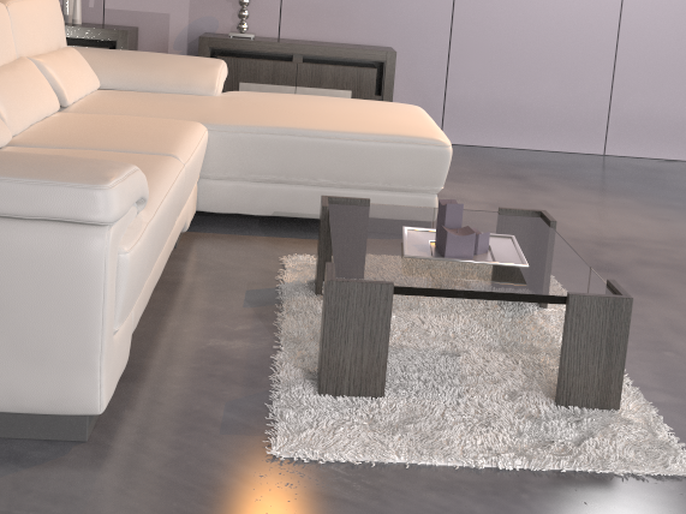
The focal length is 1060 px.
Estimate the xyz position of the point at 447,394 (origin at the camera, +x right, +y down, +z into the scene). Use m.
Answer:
(0.24, 0.32, 2.51)

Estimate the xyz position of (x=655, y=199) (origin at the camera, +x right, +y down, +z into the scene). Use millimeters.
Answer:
(1513, -274, 5093)

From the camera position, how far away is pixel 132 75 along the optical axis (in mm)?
4369

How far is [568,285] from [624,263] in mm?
1419

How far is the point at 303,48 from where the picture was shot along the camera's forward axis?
18.7 ft

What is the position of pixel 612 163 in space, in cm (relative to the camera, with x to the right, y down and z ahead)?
(155, -53, 606)

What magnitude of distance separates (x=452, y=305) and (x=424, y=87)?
3236 mm

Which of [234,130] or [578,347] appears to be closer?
[578,347]

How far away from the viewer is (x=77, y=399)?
213 cm

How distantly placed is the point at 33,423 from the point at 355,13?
432 cm

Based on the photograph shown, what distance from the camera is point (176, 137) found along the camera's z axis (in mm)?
3348

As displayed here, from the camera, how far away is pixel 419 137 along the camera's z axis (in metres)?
3.83

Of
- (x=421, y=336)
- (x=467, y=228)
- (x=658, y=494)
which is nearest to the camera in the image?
(x=658, y=494)

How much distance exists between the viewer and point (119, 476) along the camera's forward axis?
2053 mm

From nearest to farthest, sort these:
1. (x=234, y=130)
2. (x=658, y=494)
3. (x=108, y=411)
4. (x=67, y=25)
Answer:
(x=658, y=494) < (x=108, y=411) < (x=234, y=130) < (x=67, y=25)

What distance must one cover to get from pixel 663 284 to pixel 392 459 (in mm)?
1782

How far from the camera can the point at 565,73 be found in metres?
6.20

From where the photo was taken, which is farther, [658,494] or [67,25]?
[67,25]

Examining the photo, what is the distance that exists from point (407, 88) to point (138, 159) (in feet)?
11.3

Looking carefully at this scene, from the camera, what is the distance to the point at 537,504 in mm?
2051

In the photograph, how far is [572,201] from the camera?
193 inches

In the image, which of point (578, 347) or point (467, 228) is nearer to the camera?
point (578, 347)

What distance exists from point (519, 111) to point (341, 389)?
4.11m
